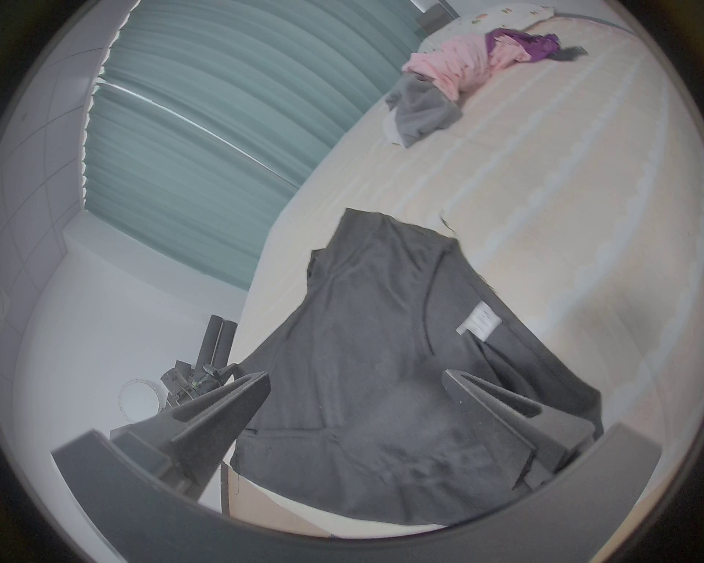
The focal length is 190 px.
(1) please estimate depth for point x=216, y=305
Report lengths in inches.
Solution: About 81.3 in
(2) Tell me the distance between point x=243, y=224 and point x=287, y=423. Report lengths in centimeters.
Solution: About 192.0 cm
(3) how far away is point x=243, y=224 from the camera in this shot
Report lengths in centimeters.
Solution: About 169.0 cm
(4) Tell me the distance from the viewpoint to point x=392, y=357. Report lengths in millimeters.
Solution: About 167 mm
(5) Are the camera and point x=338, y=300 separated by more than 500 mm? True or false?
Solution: False
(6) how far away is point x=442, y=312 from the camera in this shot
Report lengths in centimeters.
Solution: About 15.3 cm
